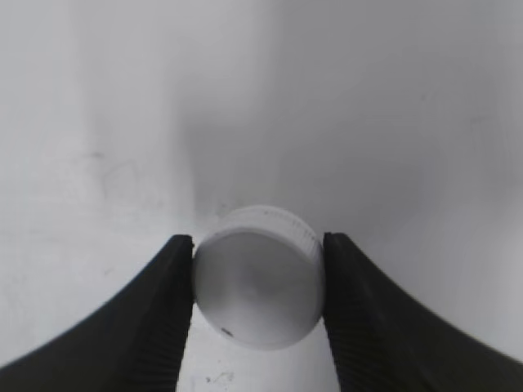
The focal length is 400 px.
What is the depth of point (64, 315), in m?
0.15
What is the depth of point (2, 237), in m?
0.15
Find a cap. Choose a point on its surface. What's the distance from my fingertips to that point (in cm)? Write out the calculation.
Where the fingertips would meet: pixel (259, 265), depth ≈ 12.1 cm
Cap: pixel (259, 269), depth ≈ 11.2 cm
Forward = object depth − fingertip depth = 11.2 − 12.1 = -0.9 cm
Right of the fingertips ≈ 0.0 cm
Down from the fingertips ≈ -0.1 cm
Total distance = √(forward² + right² + down²) = √((-0.9)² + 0.0² + (-0.1)²) = 0.9 cm
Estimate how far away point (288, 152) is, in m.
0.13
